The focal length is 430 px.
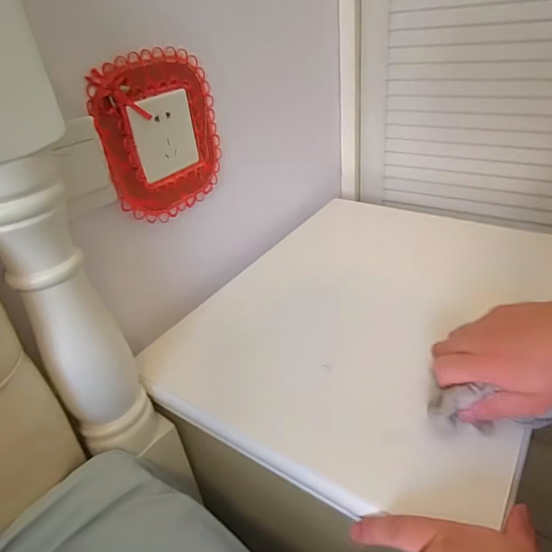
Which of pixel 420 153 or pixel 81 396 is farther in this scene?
pixel 420 153

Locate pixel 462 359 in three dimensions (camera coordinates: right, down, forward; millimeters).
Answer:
(166, 75, 382)

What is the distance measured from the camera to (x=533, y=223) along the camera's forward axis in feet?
2.429

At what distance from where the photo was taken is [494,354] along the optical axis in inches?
14.45

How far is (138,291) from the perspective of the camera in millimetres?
569

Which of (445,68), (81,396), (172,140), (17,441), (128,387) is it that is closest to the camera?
(17,441)

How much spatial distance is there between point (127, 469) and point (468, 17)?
765 millimetres

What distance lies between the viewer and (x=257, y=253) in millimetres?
766

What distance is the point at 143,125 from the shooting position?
0.458m

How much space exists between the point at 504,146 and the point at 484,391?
19.99 inches

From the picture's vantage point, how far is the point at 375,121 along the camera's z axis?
32.00 inches

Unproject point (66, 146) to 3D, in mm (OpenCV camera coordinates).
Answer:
(-193, -119, 395)

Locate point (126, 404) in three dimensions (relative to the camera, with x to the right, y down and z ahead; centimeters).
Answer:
(-15.1, 12.9, 43.2)

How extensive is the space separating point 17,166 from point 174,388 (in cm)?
31.1

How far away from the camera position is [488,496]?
33.7 centimetres

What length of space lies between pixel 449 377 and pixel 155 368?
0.329 metres

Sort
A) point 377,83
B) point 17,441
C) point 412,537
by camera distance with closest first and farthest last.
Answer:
point 412,537 → point 17,441 → point 377,83

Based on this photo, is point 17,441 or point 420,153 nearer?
point 17,441

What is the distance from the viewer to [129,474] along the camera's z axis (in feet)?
1.261

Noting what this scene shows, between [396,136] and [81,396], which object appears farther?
[396,136]

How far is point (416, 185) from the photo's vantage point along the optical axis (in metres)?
0.830

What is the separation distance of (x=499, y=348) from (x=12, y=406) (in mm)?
398

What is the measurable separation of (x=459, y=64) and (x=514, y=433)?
0.586 m
